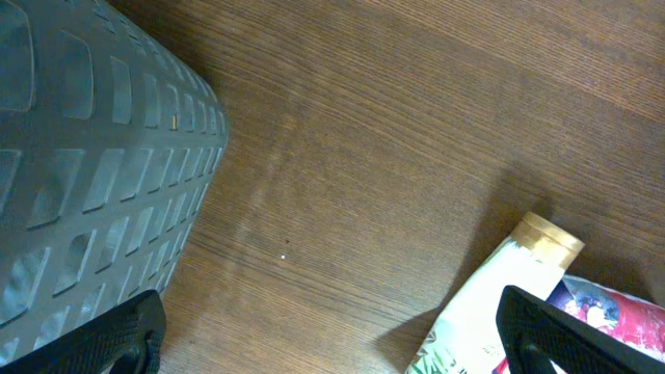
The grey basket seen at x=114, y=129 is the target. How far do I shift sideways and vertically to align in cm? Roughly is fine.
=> Roughly 8 cm to the left and 4 cm up.
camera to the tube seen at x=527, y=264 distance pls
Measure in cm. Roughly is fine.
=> 27 cm.
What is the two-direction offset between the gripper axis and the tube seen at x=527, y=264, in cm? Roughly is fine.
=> To line the gripper up with the tube seen at x=527, y=264 in its own frame, it should move 16 cm to the right and 10 cm down.
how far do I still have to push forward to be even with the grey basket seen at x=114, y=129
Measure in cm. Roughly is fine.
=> Something like 5 cm.
